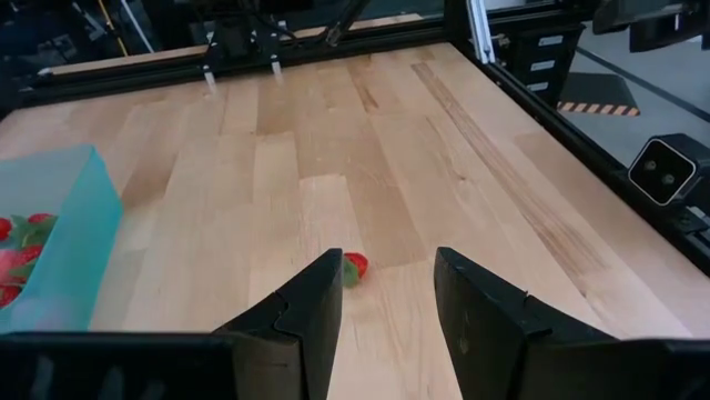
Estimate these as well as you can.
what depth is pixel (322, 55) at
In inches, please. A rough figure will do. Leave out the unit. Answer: 23
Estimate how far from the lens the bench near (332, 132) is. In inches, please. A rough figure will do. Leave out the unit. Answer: 17
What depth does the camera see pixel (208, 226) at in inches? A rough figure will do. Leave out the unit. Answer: 13
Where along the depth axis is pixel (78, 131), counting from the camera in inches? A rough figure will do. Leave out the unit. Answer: 19
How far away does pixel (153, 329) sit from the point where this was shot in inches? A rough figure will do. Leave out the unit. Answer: 10
